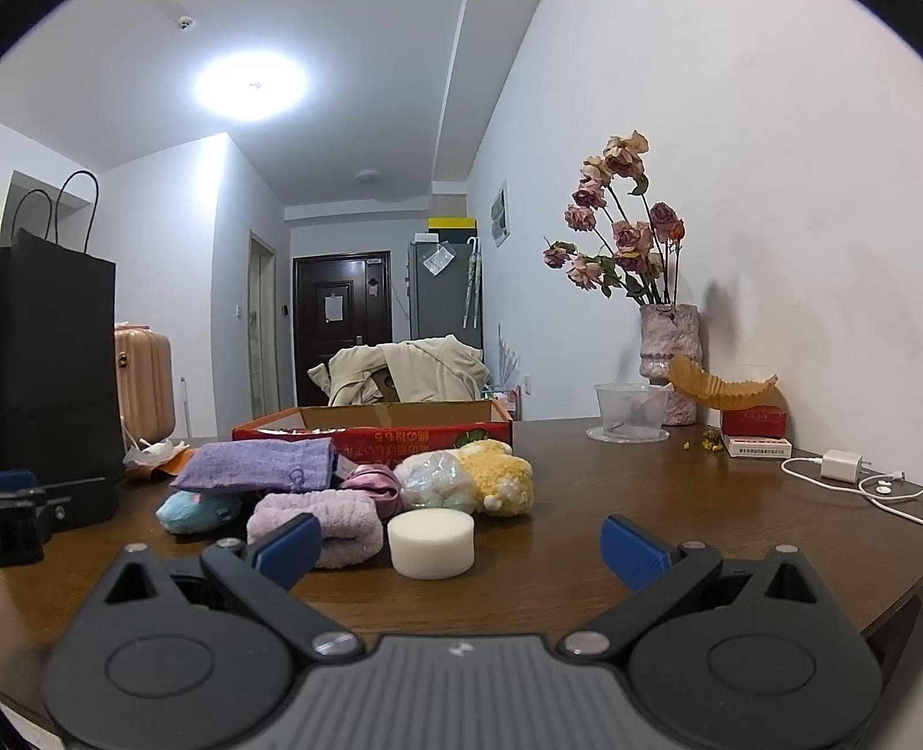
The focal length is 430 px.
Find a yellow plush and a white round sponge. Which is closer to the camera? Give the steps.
Yellow plush: at (501, 477), depth ≈ 36.0 cm
White round sponge: at (431, 543), depth ≈ 26.5 cm
Compare the depths: 26.5 < 36.0
Answer: white round sponge
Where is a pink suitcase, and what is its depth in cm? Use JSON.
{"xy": [142, 352], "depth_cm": 63.1}
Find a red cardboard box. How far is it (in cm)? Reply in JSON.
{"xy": [761, 420], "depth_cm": 51.9}
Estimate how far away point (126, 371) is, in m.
0.607
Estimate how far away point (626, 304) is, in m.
1.110
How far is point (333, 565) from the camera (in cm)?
28.0
